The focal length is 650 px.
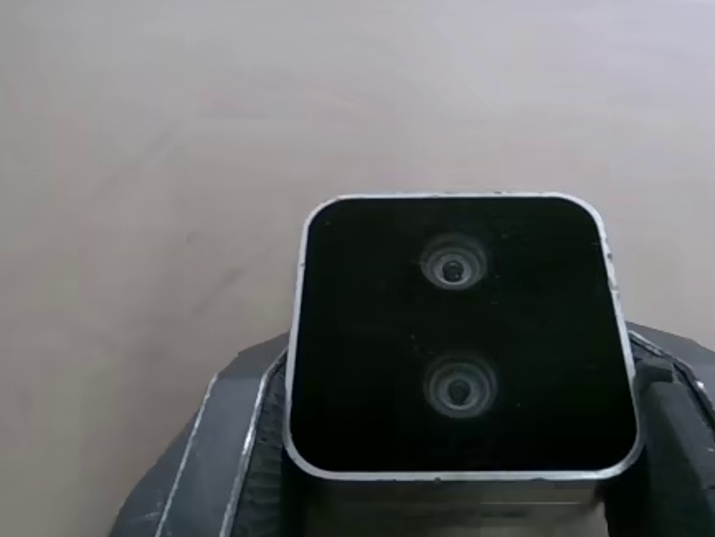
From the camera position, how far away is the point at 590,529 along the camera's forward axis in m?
0.090

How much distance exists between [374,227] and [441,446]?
0.104 ft

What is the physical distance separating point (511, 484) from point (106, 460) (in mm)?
61

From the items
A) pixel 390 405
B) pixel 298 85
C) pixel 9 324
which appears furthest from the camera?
pixel 298 85

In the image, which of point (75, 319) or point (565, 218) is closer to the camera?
point (565, 218)

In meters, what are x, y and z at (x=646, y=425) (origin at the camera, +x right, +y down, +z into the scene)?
(0.033, 0.018, 0.072)

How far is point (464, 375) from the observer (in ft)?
0.256

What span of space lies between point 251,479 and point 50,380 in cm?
6.0

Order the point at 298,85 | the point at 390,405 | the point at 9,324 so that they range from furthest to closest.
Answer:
the point at 298,85 → the point at 9,324 → the point at 390,405

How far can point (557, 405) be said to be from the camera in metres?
0.075

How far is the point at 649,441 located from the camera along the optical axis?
7.0 cm

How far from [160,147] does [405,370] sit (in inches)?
3.44

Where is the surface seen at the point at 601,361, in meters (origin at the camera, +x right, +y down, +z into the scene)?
(0.030, 0.011, 0.077)

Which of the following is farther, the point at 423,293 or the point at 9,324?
the point at 9,324

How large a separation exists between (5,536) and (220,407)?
0.150ft

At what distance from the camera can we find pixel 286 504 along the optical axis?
7.4 cm

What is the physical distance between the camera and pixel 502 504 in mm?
79

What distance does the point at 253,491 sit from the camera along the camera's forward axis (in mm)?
65

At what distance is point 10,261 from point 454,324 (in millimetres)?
87

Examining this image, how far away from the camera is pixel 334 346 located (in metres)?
0.081

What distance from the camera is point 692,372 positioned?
0.242 feet

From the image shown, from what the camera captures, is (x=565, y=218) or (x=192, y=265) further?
(x=192, y=265)

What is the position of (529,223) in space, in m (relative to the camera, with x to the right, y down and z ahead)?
(0.024, -0.006, 0.089)
